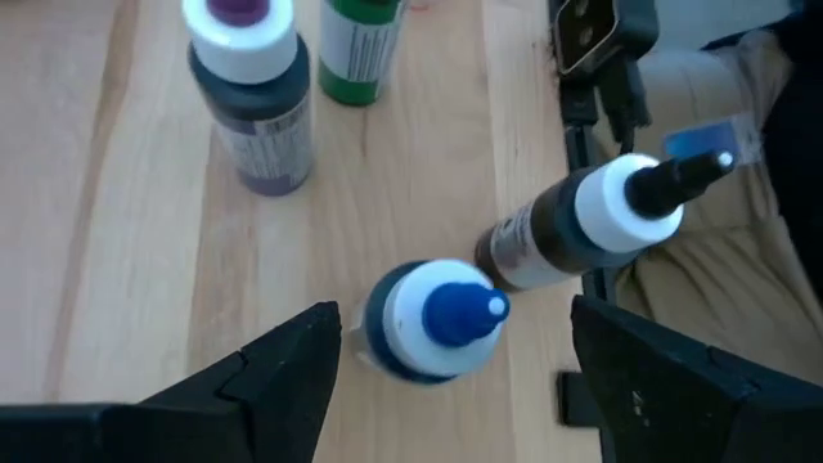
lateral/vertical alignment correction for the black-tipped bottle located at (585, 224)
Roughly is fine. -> Right 4 cm, then up 2 cm
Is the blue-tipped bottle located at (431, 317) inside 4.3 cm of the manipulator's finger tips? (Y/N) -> Y
